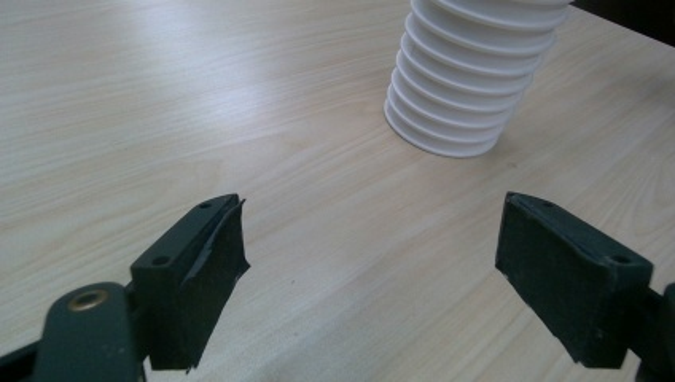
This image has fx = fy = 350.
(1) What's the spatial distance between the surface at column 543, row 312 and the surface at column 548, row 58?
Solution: Approximately 377 millimetres
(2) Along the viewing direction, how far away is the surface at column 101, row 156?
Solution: Approximately 202 millimetres
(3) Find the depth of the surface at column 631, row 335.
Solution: Approximately 64 millimetres
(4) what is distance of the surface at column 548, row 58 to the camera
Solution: Approximately 366 millimetres
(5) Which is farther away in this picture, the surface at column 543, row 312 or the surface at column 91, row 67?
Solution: The surface at column 91, row 67
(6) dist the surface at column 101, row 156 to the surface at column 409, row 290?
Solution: Approximately 191 millimetres
